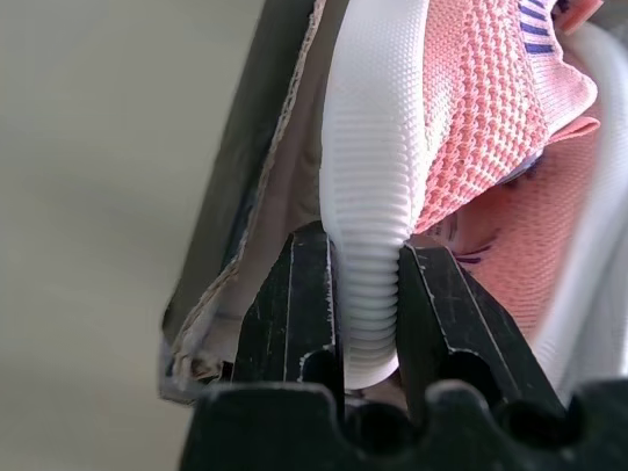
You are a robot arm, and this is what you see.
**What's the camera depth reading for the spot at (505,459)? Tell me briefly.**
Around 51 mm.

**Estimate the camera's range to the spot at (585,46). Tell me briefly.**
Close to 144 mm.

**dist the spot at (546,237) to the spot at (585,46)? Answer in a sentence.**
They're about 70 mm apart.

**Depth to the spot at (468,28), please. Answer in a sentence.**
It's roughly 105 mm from the lens.

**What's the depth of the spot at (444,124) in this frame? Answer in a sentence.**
The camera is 100 mm from the spot at (444,124).

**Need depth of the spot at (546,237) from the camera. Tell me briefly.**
Roughly 124 mm from the viewpoint.

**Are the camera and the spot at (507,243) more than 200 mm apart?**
no

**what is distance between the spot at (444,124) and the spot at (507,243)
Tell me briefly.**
Somewhere around 45 mm.

